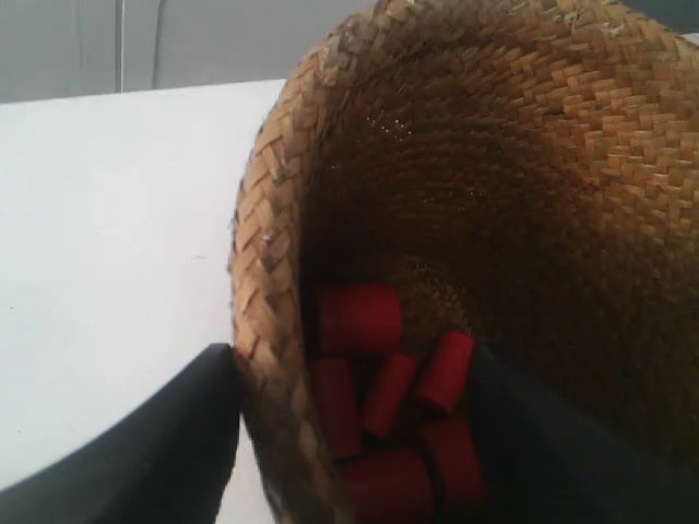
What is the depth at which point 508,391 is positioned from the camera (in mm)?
101

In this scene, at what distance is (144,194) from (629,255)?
0.32 meters

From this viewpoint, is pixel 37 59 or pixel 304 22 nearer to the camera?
pixel 37 59

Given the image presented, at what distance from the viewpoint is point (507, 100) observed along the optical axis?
0.822 ft

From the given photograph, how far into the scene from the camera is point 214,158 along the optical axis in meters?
0.43

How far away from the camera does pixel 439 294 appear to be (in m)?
0.38

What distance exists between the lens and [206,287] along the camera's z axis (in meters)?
0.37

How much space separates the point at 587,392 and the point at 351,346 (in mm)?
142

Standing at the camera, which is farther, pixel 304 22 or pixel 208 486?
pixel 304 22

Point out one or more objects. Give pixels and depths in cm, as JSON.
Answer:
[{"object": "basket", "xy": [568, 164], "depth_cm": 28.3}]

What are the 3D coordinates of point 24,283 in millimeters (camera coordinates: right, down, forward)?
(-199, 28, 335)

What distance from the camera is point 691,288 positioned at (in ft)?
0.88

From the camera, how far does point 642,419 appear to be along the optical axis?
0.29m

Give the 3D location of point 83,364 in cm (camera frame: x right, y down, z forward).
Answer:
(-15.8, 7.6, 32.5)

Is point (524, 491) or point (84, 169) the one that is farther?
point (84, 169)

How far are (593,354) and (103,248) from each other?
316mm

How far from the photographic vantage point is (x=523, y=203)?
1.031ft

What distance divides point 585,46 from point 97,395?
315 millimetres
